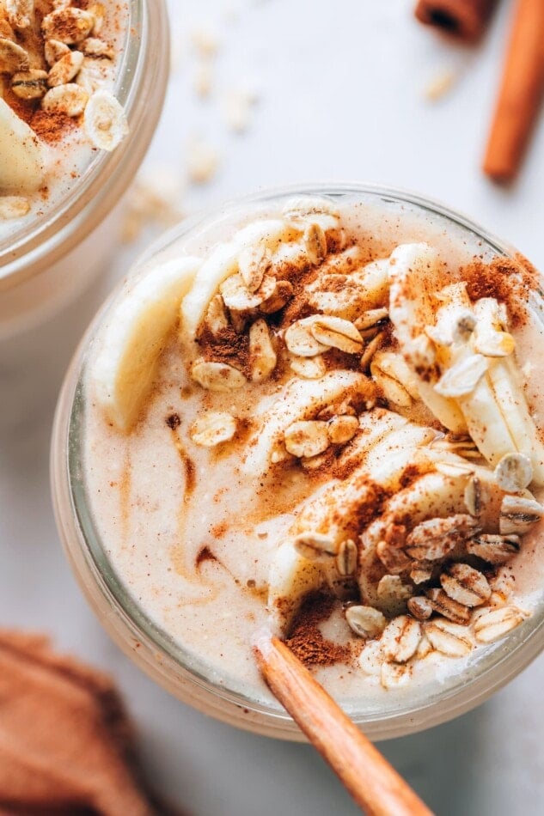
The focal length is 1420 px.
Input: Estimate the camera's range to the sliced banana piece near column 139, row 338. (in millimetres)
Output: 209
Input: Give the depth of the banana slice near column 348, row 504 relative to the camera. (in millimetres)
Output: 199
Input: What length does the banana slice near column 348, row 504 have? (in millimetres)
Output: 33
